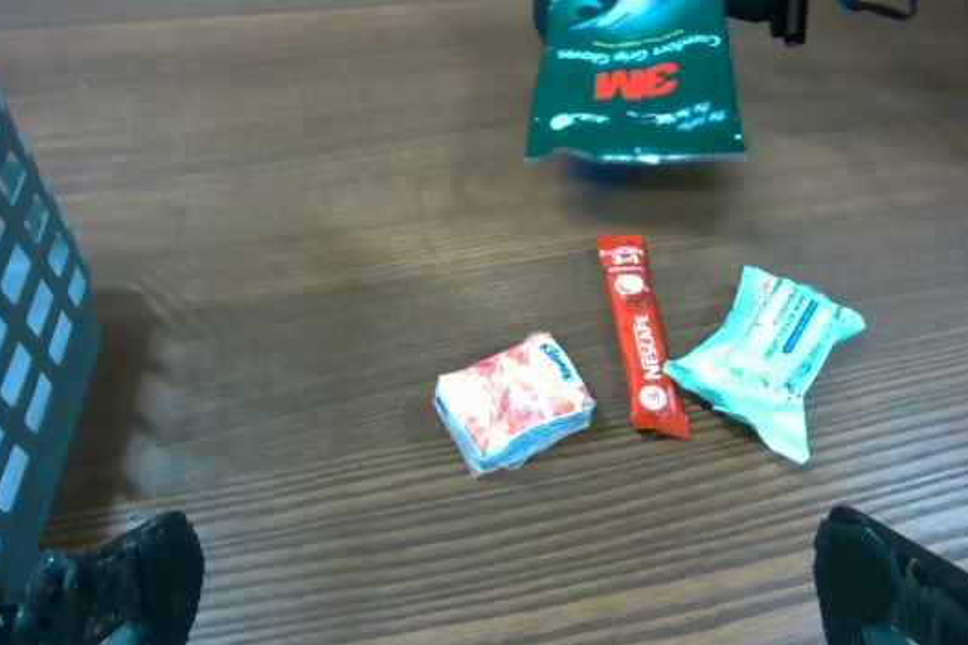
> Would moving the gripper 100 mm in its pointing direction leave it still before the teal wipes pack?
Yes
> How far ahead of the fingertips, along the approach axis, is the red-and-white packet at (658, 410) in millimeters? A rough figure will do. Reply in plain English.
The along-axis distance from the fingertips to the red-and-white packet works out to 201 mm.
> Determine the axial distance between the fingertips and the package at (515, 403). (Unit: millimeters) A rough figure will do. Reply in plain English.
Looking down the gripper's axis, the fingertips are behind the package at (515, 403) by 186 mm.
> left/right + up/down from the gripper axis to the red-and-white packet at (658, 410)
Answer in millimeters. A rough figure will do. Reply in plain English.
The alignment correction needed for the red-and-white packet at (658, 410) in the tool frame is 80 mm to the right and 108 mm down.
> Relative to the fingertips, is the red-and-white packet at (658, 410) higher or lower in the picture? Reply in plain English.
In the picture, the red-and-white packet at (658, 410) appears higher than the fingertips.
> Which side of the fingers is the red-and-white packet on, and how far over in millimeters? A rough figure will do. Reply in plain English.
The off-center distance of the red-and-white packet from the gripper centerline is 80 mm to the right.
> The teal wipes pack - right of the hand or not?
Yes
